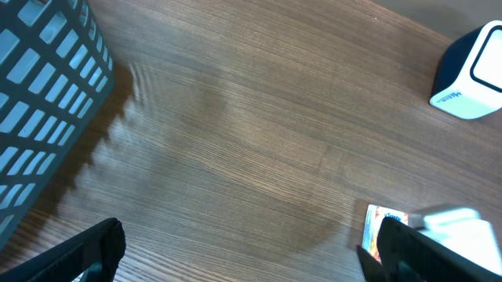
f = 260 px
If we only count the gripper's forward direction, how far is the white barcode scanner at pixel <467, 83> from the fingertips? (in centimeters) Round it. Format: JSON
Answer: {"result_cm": 30}
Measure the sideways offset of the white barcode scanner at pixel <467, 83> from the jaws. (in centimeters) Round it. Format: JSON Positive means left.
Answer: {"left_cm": -32}
